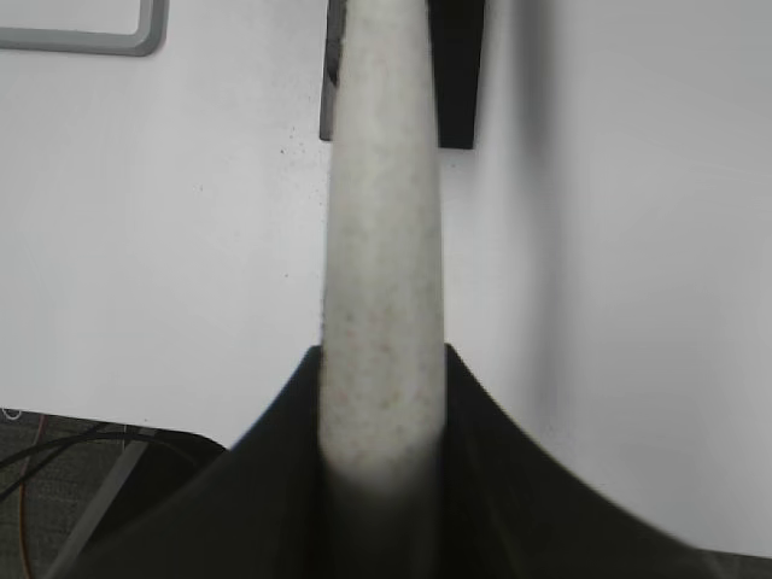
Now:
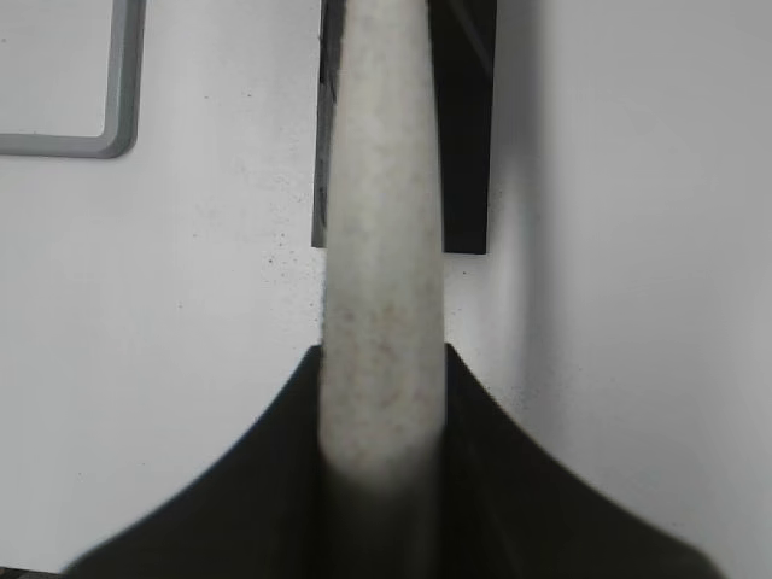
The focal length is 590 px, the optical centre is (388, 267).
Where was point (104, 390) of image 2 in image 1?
[133, 262]
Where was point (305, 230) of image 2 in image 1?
[314, 125]
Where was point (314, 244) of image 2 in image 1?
[321, 136]
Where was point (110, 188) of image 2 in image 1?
[141, 82]
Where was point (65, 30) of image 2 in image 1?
out of view
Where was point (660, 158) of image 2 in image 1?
[634, 65]
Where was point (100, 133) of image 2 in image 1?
[134, 30]
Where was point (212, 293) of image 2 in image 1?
[230, 179]
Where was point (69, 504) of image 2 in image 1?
[100, 361]
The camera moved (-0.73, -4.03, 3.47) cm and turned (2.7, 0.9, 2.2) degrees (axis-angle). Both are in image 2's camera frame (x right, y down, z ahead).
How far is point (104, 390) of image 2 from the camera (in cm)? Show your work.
Same point in image 1: (133, 262)
Lens distortion: small
With the camera's turn undone = (133, 262) rotated by (-2.7, -0.9, -2.2) degrees = (122, 300)
Disparity in y = 300 - 390 = -90 px
Pixels from centre = 300 - 267 = 33 px
Depth = (focal length · move down - pixels from centre · move ahead) / disparity = (590 · (-4.03) - 33 · 3.47) / (-90) = (-2377.7 - 114.51) / (-90) = -2492.21 / (-90) = 27.7 cm
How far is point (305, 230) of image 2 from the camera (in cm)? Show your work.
Same point in image 1: (314, 125)
Lens distortion: small
With the camera's turn undone = (314, 125) rotated by (-2.7, -0.9, -2.2) degrees = (301, 157)
Disparity in y = 157 - 230 = -73 px
Pixels from centre = 157 - 267 = -110 px
Depth = (focal length · move down - pixels from centre · move ahead) / disparity = (590 · (-4.03) - (-110) · 3.47) / (-73) = (-2377.7 - (-381.7)) / (-73) = -1996 / (-73) = 27.3 cm
